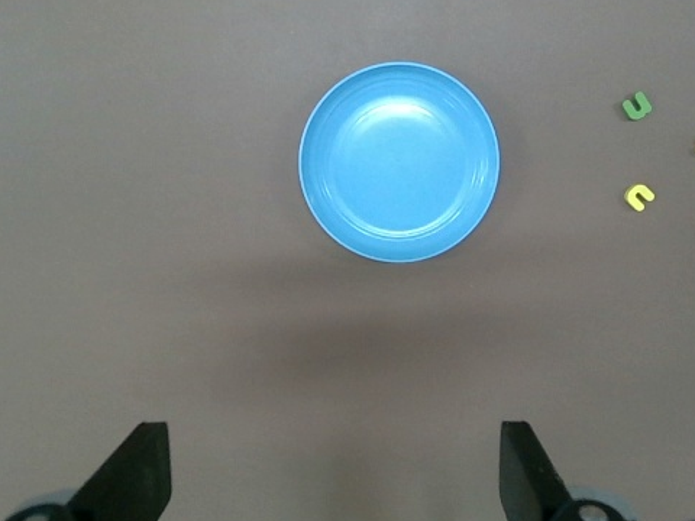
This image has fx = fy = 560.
**Question:** what's the forward distance to the round mid-blue plate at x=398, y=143 from the fingertips along the gripper's pointing direction
[cm] No need to be exact.
**Answer:** 41 centimetres

**Question:** To point the jaws dead-on at the round mid-blue plate, how much should they move horizontally and vertically in the gripper's own frame? [cm] No need to be exact.
**Answer:** right by 4 centimetres, up by 11 centimetres

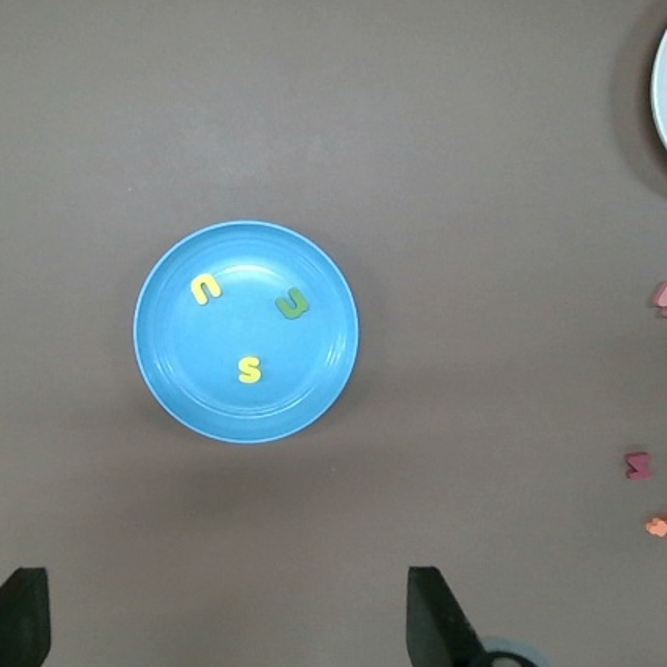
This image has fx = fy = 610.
**Question:** what's the forward distance to the round mid-blue plate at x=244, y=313 from the fingertips along the gripper's pointing direction
[cm] No need to be exact.
**Answer:** 39 centimetres

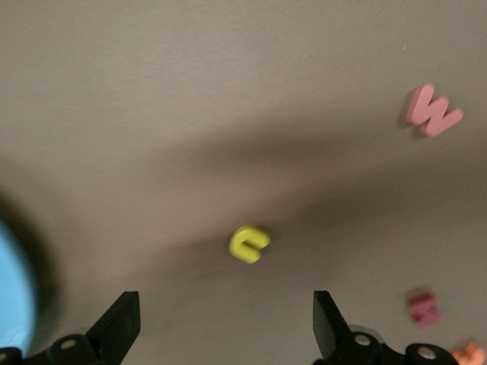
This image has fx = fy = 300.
**Question:** what's the forward distance to the round mid-blue plate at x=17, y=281 from the fingertips along the gripper's pointing direction
[cm] No need to be exact.
**Answer:** 3 centimetres

